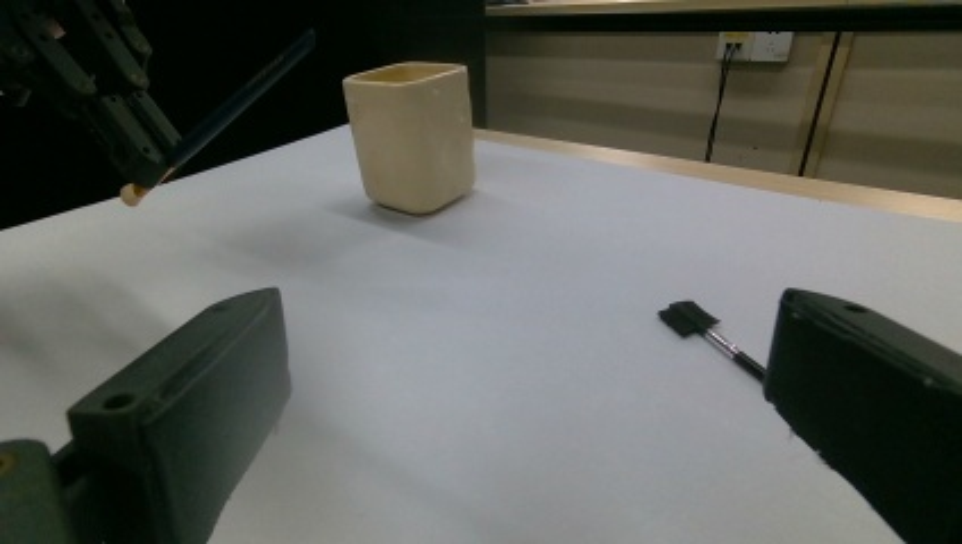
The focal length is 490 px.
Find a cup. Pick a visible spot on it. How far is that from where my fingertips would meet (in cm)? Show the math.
Where the fingertips would meet: at (519, 299), depth ≈ 11.2 cm
Cup: at (411, 137), depth ≈ 38.0 cm
Ahead = object depth - fingertip depth = 38.0 - 11.2 = 26.8 cm
Right of the fingertips ≈ -6.1 cm
Down from the fingertips ≈ -11.0 cm
Total distance = √(ahead² + right² + down²) = √(26.8² + (-6.1)² + (-11.0)²) = 29.6 cm
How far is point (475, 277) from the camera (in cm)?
33.1
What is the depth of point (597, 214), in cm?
39.7
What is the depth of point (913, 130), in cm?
116.2
